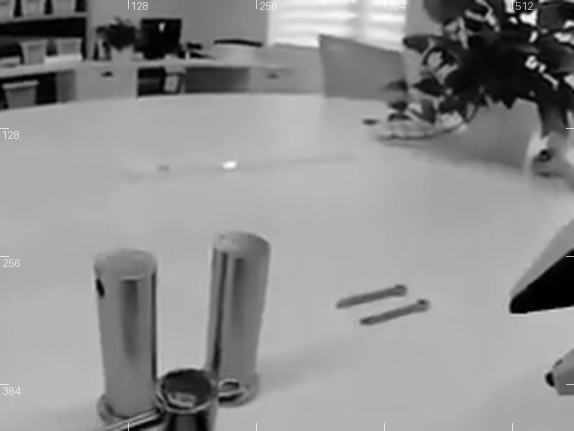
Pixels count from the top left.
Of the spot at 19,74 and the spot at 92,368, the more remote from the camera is the spot at 19,74.
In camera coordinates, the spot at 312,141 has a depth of 65.8 centimeters.
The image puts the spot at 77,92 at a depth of 248.9 centimeters.
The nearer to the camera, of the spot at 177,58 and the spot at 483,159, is the spot at 483,159.
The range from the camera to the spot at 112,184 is 39.2 centimeters.
